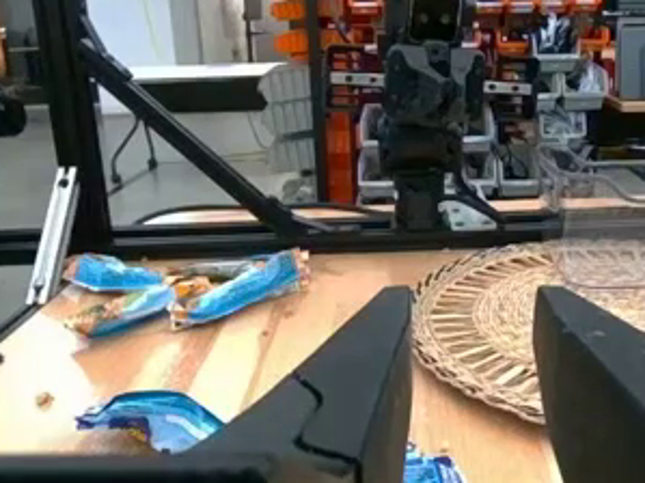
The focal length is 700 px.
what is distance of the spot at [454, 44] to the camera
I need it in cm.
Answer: Along the camera's viewing axis, the spot at [454, 44] is 59.7 centimeters out.
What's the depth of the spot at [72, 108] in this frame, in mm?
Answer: In camera coordinates, the spot at [72, 108] has a depth of 753 millimeters.
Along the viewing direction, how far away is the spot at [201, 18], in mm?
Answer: The spot at [201, 18] appears at a camera distance of 5701 millimeters.
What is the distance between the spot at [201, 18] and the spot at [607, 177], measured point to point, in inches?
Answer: The straight-line distance between the spot at [201, 18] and the spot at [607, 177] is 215.3 inches.
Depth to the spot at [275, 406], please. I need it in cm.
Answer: Relative to the camera, the spot at [275, 406] sits at a depth of 7.0 centimeters.
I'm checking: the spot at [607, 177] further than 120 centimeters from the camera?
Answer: no
